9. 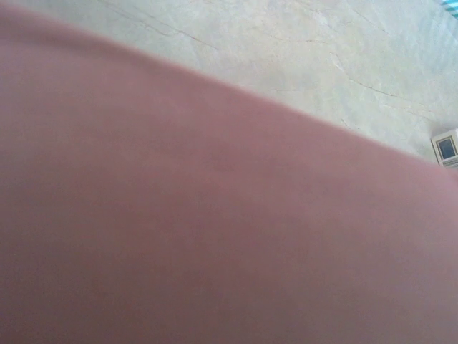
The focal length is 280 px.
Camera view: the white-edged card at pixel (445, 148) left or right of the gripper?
right
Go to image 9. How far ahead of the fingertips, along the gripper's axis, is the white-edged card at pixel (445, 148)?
~0.115 metres
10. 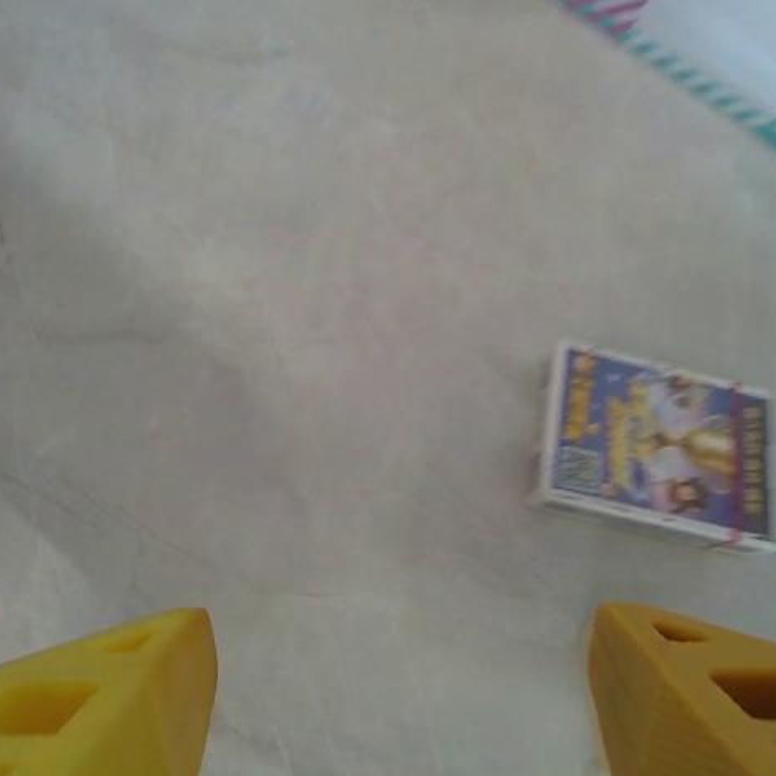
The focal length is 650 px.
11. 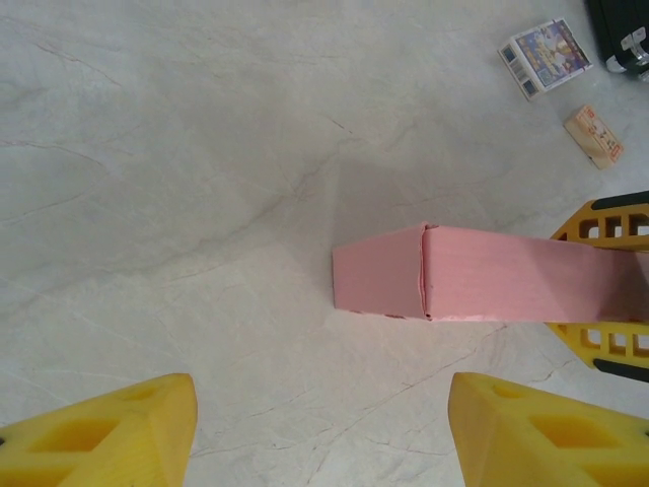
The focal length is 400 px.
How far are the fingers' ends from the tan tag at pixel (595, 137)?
~0.413 metres
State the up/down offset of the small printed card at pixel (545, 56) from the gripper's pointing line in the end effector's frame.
up 0.069 metres
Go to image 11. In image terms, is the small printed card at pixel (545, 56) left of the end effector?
no
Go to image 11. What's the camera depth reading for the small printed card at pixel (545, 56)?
~0.373 metres
